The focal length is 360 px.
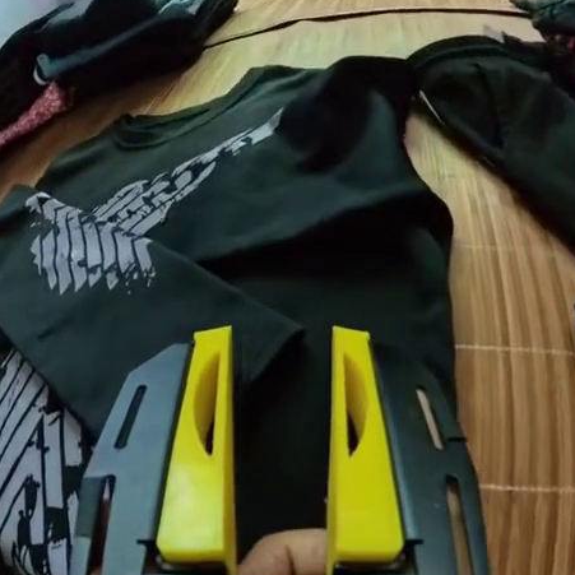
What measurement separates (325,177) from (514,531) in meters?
0.25

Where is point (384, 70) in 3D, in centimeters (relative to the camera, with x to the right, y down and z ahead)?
(8.7, -20.2, 29.6)

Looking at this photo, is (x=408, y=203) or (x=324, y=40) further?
(x=324, y=40)

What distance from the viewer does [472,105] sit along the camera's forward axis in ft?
0.88

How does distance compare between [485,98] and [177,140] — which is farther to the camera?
[177,140]

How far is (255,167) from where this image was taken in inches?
11.76

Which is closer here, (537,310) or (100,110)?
(537,310)

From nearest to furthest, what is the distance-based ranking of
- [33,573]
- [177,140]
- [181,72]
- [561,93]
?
[33,573], [561,93], [177,140], [181,72]

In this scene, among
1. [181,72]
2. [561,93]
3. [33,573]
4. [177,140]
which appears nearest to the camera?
[33,573]

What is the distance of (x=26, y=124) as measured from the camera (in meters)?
0.70

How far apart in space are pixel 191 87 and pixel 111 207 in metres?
0.28

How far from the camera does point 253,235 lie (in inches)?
9.93

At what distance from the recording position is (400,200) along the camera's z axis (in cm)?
22.2

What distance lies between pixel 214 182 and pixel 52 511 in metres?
0.29

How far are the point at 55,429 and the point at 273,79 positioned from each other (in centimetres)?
43.1

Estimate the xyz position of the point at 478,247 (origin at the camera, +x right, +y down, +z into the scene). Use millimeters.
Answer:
(126, -30, 219)

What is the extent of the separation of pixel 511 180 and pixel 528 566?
0.25 m

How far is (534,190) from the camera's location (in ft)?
0.72

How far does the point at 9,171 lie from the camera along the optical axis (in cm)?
67.9

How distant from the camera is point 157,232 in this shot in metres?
0.30

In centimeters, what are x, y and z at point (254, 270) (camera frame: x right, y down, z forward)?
(-2.2, -1.2, 24.0)

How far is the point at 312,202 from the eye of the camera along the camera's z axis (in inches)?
9.95

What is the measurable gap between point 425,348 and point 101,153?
50.2 centimetres
